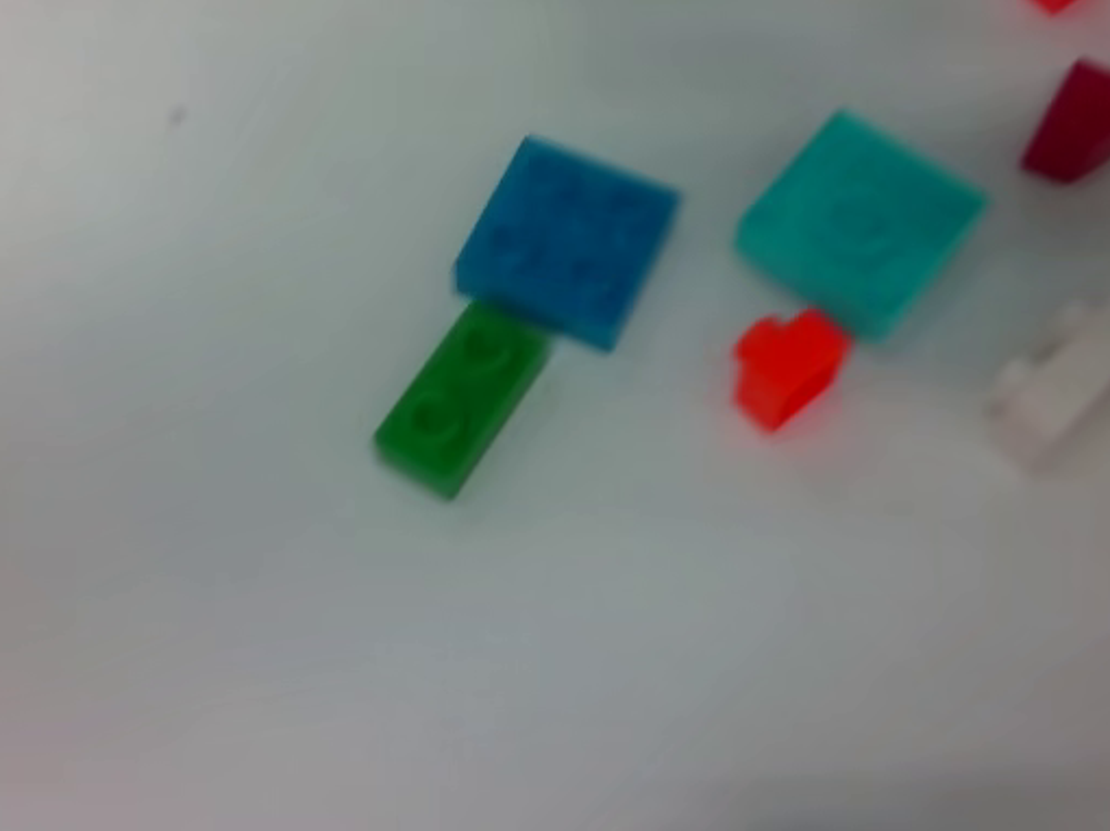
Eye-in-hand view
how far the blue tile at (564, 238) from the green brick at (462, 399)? 1.4 inches
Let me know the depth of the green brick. 8.9 inches
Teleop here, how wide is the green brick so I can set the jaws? 0.7 inches
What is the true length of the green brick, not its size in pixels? 1.3 inches
